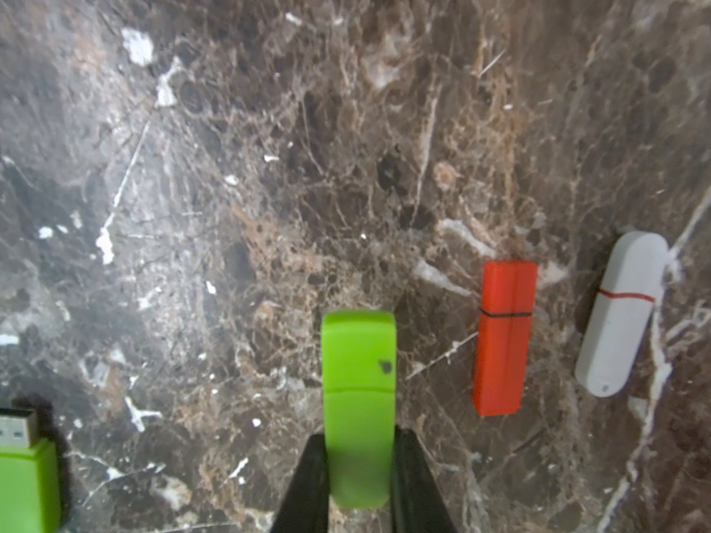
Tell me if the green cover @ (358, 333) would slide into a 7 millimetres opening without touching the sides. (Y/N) N
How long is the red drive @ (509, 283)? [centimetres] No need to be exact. roughly 5 centimetres
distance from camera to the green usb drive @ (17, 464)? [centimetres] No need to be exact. roughly 11 centimetres
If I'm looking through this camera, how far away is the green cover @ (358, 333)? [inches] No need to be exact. roughly 3 inches
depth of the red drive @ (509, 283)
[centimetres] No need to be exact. roughly 11 centimetres
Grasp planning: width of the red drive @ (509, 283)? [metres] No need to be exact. roughly 0.02 metres
